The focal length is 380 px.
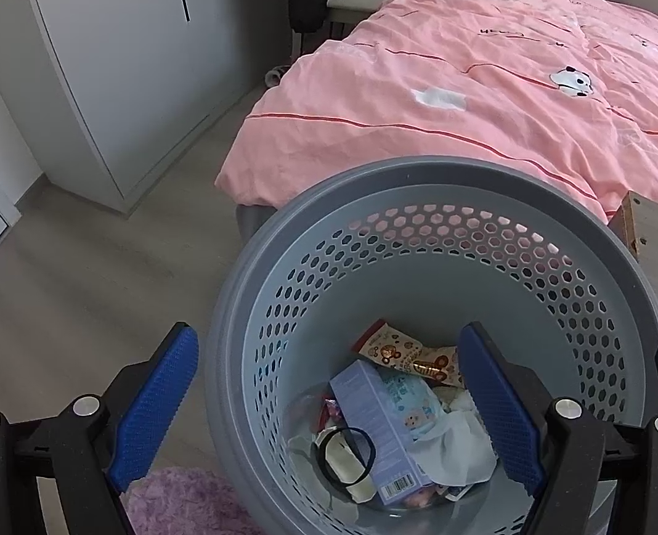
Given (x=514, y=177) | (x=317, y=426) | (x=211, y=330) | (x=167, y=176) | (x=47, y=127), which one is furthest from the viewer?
(x=167, y=176)

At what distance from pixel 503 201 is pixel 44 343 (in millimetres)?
1191

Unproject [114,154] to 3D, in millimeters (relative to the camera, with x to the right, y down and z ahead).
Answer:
(-664, -338, 1003)

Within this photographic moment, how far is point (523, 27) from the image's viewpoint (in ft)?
2.221

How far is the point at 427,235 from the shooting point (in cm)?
28.8

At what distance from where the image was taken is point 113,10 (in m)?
0.748

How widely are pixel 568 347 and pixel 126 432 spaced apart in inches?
11.56

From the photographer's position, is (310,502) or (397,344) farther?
(397,344)

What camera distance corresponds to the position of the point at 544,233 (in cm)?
24.1

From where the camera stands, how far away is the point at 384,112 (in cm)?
45.7

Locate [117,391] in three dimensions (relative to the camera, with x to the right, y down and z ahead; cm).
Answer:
(-5.1, 3.1, 7.9)

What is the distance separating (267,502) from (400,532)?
0.817 feet

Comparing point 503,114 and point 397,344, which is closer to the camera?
point 397,344

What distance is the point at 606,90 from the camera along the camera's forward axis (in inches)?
20.16

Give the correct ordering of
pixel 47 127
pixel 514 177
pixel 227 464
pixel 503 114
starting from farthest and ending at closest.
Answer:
pixel 47 127, pixel 503 114, pixel 514 177, pixel 227 464

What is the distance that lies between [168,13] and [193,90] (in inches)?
12.69

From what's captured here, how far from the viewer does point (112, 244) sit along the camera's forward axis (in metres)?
1.079

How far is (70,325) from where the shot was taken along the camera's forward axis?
0.917 metres

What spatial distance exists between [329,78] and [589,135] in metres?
0.403

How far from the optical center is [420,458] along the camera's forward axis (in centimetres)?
31.1

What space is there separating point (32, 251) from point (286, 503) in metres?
1.413

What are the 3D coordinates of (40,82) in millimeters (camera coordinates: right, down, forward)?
(-817, -499, 743)
